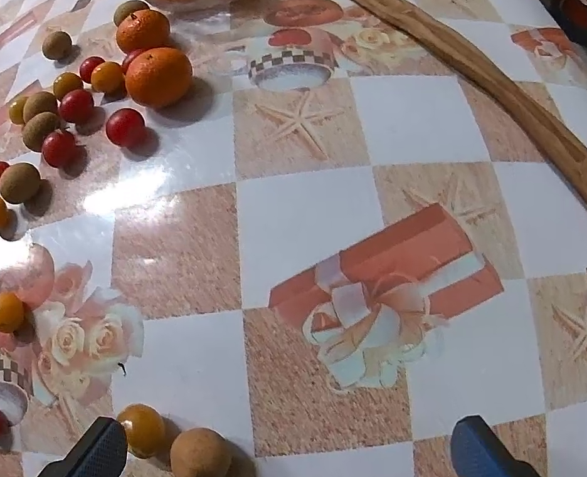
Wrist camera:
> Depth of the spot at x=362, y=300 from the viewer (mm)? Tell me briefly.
The spot at x=362, y=300 sits 160 mm from the camera.
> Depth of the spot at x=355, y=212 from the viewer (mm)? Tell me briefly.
The spot at x=355, y=212 sits 176 mm from the camera.
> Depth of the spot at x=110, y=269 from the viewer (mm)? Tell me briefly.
The spot at x=110, y=269 sits 176 mm from the camera.
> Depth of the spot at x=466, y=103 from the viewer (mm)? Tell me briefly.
The spot at x=466, y=103 sits 198 mm from the camera.
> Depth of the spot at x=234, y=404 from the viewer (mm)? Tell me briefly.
The spot at x=234, y=404 sits 147 mm from the camera.
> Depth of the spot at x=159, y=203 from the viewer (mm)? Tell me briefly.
The spot at x=159, y=203 sits 187 mm from the camera.
